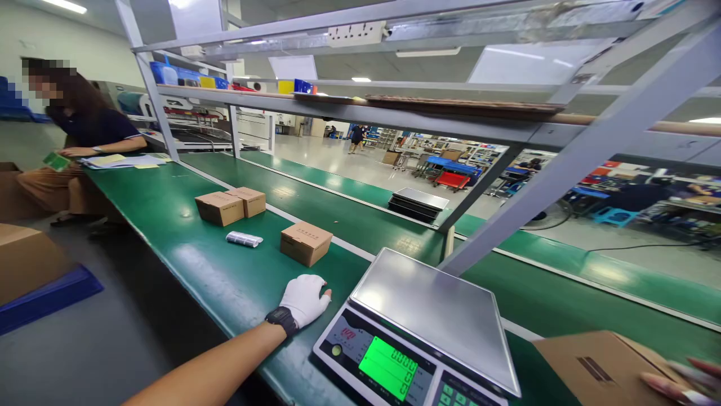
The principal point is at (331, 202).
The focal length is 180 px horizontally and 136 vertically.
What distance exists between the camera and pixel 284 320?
1.075 feet

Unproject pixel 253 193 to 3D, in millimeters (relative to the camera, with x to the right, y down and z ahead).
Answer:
(-317, -48, 720)

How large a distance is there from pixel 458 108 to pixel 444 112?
0.022m

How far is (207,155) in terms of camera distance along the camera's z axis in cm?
168.2

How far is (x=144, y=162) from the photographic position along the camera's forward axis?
108.3cm

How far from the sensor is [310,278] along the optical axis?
442 millimetres

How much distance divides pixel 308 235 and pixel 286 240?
7.1 centimetres

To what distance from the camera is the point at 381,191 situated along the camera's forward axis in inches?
241.97

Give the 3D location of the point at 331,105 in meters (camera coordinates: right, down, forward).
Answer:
(0.004, -0.348, 0.476)

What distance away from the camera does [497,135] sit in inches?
12.76

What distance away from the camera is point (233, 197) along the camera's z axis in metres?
0.671

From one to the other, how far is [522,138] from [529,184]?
4.27 inches

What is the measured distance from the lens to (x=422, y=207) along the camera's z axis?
0.915 meters

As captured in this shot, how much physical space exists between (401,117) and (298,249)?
0.511 m

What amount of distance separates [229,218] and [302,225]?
0.302 meters

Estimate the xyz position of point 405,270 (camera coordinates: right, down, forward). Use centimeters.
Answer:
(18.8, 22.6, 44.1)

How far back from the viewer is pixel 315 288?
0.416 m
